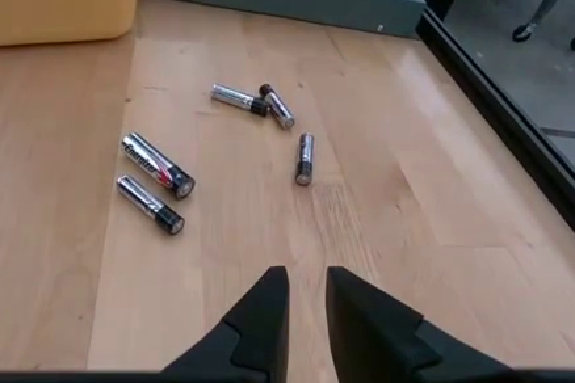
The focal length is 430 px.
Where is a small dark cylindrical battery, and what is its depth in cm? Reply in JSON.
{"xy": [225, 95], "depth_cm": 30.6}
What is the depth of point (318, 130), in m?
0.310
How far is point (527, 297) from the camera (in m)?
0.238
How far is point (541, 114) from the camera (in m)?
2.332
